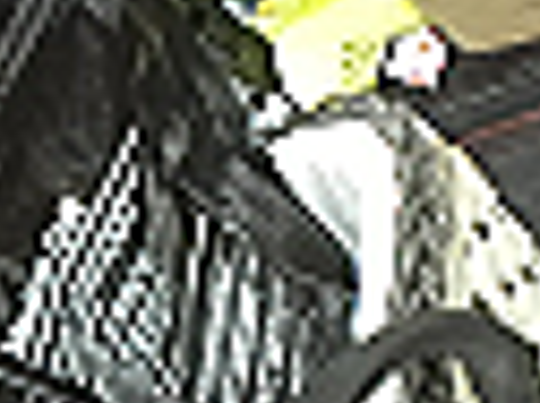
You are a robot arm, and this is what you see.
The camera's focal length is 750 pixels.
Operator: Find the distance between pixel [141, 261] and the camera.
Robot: It's roughly 20.0 centimetres from the lens.
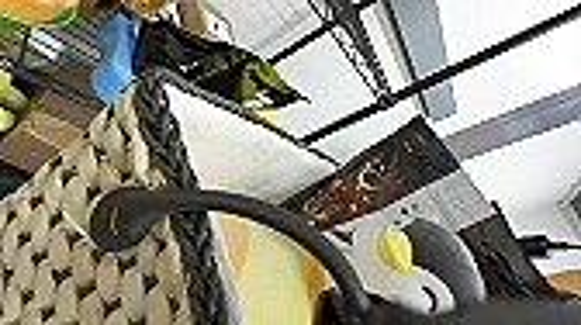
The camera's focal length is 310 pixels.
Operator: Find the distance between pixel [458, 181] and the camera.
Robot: It's roughly 36.6 centimetres from the lens.
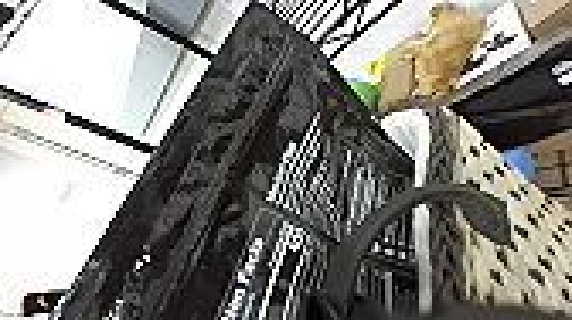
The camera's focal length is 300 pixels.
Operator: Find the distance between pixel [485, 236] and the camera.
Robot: It's roughly 17.7 centimetres from the lens.
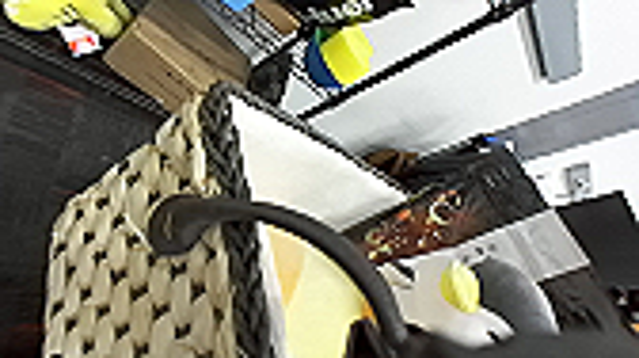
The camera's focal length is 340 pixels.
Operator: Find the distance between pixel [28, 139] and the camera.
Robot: It's roughly 71.0 centimetres from the lens.
